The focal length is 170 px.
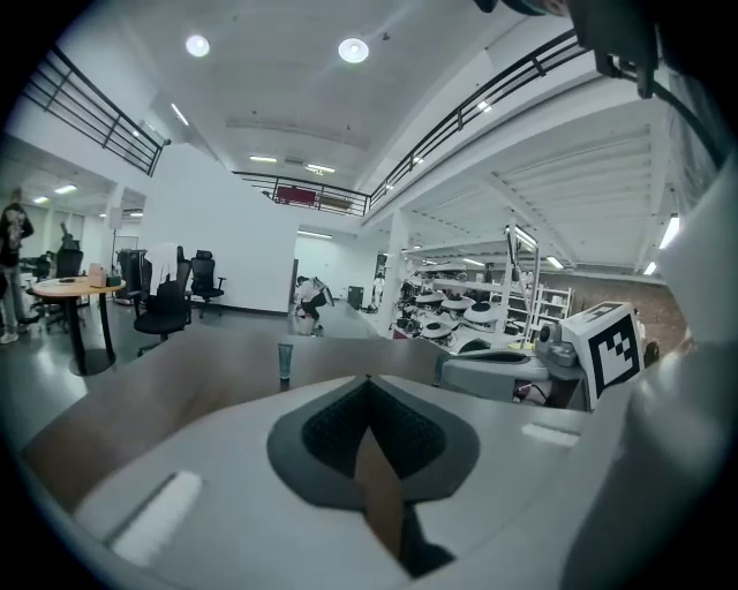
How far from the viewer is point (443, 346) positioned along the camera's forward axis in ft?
6.53

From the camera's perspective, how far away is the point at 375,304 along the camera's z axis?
618.2 cm

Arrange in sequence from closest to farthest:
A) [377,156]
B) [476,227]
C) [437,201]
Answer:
1. [437,201]
2. [476,227]
3. [377,156]

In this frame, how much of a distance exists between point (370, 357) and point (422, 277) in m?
1.79

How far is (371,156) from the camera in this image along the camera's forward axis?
206.32 inches

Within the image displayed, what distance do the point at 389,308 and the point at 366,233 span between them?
3.26 m

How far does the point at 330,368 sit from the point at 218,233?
3855mm

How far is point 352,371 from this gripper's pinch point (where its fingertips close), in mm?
472

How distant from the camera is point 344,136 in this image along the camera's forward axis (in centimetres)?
482.8

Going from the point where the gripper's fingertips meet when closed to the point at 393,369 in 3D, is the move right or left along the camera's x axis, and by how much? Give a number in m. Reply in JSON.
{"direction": "right", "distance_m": 0.086}

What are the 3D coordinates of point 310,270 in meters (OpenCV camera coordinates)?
(-1.875, -0.733, 5.631)

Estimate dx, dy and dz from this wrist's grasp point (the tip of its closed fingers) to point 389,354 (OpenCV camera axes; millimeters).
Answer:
(85, 210, 598)

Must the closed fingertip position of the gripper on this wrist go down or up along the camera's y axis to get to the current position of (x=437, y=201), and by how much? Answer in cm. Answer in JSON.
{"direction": "up", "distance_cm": 169.7}

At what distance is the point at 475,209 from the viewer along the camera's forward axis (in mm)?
2716

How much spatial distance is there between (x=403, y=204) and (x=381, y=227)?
71.59 inches

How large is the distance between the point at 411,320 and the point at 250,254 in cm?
325.5

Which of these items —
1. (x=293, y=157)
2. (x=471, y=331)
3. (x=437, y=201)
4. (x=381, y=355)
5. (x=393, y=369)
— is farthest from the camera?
(x=293, y=157)

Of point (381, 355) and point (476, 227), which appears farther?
point (476, 227)

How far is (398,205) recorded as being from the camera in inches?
114.89

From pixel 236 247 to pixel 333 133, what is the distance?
510.1cm

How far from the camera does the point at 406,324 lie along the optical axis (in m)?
2.57

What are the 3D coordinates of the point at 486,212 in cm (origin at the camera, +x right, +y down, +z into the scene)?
(221.0, -148.2, 270.9)

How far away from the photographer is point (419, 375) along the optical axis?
1.831 feet

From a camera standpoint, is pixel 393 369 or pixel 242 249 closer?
pixel 393 369

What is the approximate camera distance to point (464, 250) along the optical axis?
1956 mm

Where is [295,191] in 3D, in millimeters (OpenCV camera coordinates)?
(-2127, -3005, 4583)

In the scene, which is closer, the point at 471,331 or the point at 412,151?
the point at 471,331
